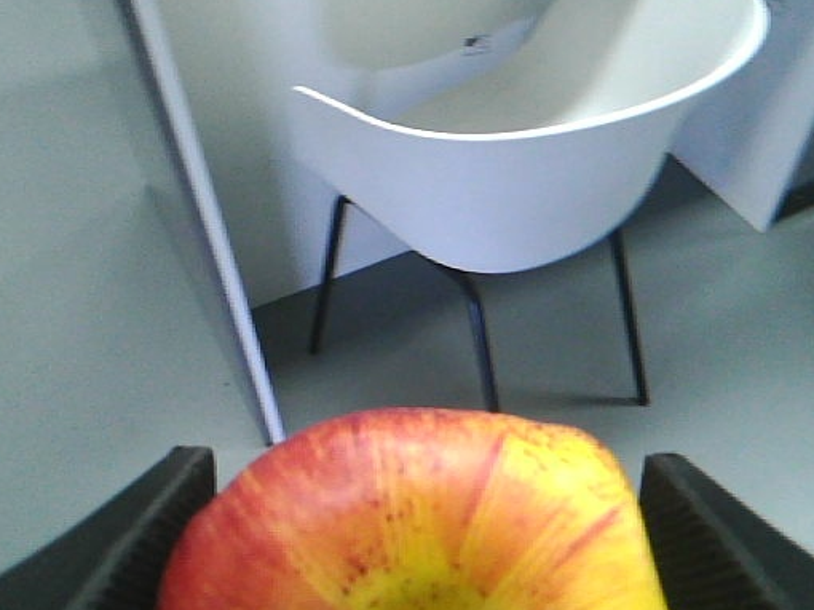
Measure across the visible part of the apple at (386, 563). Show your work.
Physical size ≈ 6.0 cm
Edge pixels: (171, 563), (653, 563)
Size in the image = 653 - 171 = 482 px
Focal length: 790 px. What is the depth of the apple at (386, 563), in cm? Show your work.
Depth = focal length · physical size / size in the image = 790 · 6.0 / 482 = 9.8 cm
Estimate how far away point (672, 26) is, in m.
1.07
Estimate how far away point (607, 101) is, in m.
1.22
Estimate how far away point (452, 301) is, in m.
1.62
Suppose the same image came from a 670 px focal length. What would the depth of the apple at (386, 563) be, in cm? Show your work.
Depth = focal length · physical size / size in the image = 670 · 6.0 / 482 = 8.3 cm
